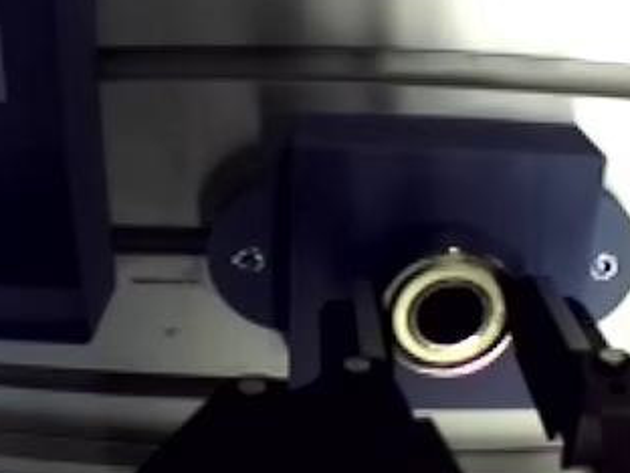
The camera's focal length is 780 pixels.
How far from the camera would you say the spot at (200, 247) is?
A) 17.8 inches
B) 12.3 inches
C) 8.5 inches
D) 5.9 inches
C
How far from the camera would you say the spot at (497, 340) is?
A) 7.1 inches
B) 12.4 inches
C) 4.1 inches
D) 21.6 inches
A
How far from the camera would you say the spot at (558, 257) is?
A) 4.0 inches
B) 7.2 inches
B
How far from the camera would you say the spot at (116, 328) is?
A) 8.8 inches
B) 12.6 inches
A
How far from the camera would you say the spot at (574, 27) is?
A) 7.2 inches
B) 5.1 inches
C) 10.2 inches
A
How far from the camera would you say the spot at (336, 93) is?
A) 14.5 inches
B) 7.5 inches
B
